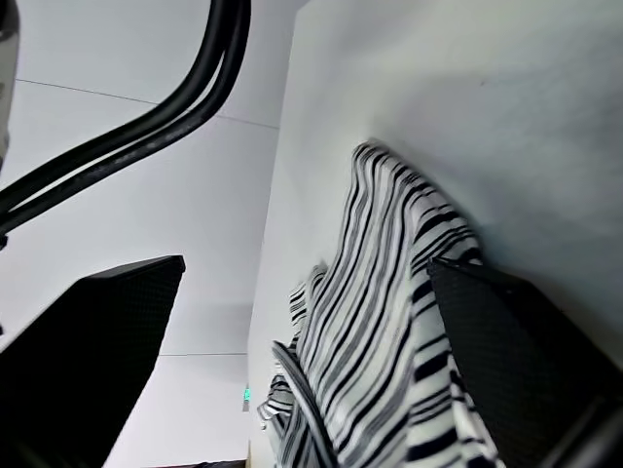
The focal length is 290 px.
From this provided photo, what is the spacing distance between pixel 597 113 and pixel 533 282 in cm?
5.3

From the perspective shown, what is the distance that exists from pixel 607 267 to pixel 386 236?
96mm

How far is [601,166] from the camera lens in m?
0.082

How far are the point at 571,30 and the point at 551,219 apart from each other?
0.061 metres

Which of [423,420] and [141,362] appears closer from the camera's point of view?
[141,362]

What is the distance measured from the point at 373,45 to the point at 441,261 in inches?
8.78

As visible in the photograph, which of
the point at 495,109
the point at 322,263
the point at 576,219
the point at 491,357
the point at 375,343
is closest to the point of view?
the point at 491,357

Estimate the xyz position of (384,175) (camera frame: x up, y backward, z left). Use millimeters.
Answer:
(46, -181, -45)

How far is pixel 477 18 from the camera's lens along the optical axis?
0.436 ft

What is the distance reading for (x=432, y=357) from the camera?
112 mm

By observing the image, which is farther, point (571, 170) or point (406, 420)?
point (406, 420)

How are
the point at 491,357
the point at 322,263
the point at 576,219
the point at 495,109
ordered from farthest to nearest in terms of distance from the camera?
the point at 322,263 → the point at 495,109 → the point at 576,219 → the point at 491,357

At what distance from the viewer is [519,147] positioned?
10.7 cm

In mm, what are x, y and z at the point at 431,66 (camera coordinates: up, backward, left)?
(101, -162, -66)

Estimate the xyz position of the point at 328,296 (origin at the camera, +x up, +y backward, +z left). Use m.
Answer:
(-0.038, -0.235, -0.013)

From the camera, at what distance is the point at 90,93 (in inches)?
25.94

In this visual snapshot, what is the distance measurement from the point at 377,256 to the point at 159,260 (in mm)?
116

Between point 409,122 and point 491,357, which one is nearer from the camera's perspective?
point 491,357

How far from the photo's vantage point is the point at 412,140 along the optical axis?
6.82 inches

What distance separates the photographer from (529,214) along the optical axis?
10.1 centimetres

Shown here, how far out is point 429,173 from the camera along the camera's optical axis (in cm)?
15.5

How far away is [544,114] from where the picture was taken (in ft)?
0.326

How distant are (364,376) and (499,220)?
11.2 cm
